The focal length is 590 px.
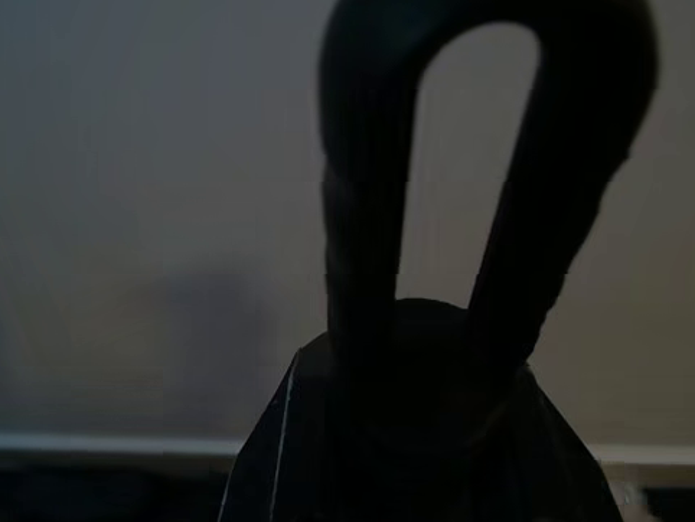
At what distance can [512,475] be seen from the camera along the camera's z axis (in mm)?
70

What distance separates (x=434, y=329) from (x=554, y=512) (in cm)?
2.5

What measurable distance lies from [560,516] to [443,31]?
5.3 centimetres

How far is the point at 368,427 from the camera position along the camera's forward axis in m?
0.07

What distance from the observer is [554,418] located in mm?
76

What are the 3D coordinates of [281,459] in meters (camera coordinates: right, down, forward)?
(-0.008, 0.024, 0.070)

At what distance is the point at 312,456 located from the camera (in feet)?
0.23

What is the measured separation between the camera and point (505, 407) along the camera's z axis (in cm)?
7.4

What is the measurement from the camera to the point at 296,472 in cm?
6.9

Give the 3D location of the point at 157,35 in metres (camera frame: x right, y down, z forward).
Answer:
(-0.105, -0.124, 0.319)

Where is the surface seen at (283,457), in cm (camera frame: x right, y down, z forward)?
(-0.8, 2.3, 7.1)

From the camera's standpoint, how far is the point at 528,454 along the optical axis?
7.0 centimetres

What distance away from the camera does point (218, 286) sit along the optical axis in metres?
0.48

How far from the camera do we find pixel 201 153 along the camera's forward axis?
37.9 centimetres
